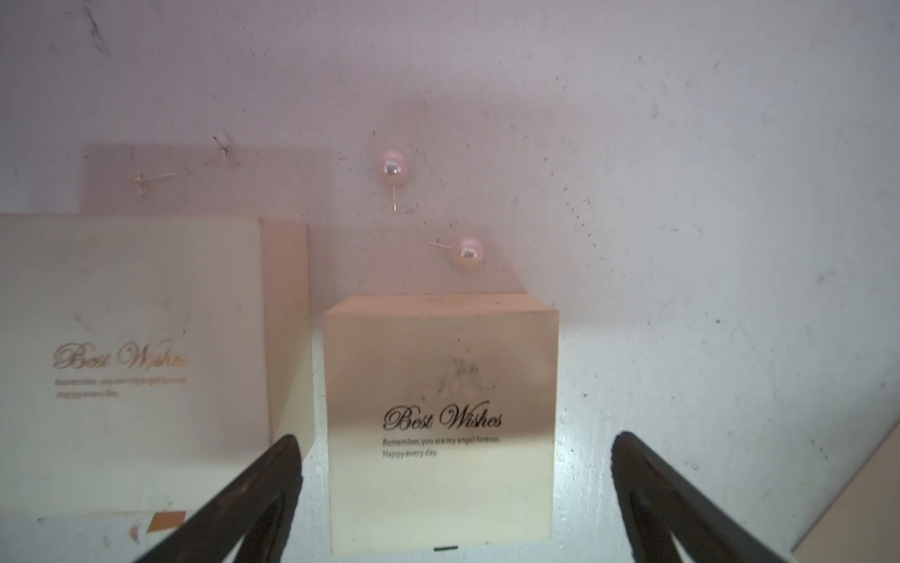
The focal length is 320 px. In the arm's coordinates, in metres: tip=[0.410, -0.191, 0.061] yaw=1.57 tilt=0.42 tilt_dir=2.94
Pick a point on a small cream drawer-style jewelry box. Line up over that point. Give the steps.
Small cream drawer-style jewelry box: pixel (441, 390)
Spot straight below the gripper: (447, 426)
Gap right in the picture ≈ -0.002 m
Gap up in the picture ≈ 0.012 m
Picture right, in the arm's axes = (cos(yaw), sin(yaw)) = (cos(1.57), sin(1.57)) = (0.001, 1.000)
Picture up, in the arm's axes = (-sin(yaw), cos(yaw)) = (-1.000, 0.001)
Move = gap right × picture right + gap up × picture up = -0.002 × (0.001, 1.000) + 0.012 × (-1.000, 0.001) = (-0.012, -0.002) m
Goal = tip + move = (0.410, -0.191) + (-0.012, -0.002) = (0.398, -0.193) m
Distance to move = √((-0.012)² + (-0.002)²) = 0.012 m
Already lined up (within 0.02 m)? 0.012 < 0.02, so yes
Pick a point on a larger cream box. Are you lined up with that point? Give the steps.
Larger cream box: pixel (131, 341)
Spot straight below the gripper: (447, 426)
Gap right in the picture ≈ -0.100 m
Gap up in the picture ≈ 0.031 m
Picture right, in the arm's axes = (cos(yaw), sin(yaw)) = (cos(1.57), sin(1.57)) = (0.001, 1.000)
Picture up, in the arm's axes = (-sin(yaw), cos(yaw)) = (-1.000, 0.001)
Move = gap right × picture right + gap up × picture up = -0.100 × (0.001, 1.000) + 0.031 × (-1.000, 0.001) = (-0.031, -0.100) m
Goal = tip + move = (0.410, -0.191) + (-0.031, -0.100) = (0.379, -0.291) m
Distance to move = √((-0.031)² + (-0.100)²) = 0.105 m
Lined up (within 0.02 m)? 0.105 ≥ 0.02, so no
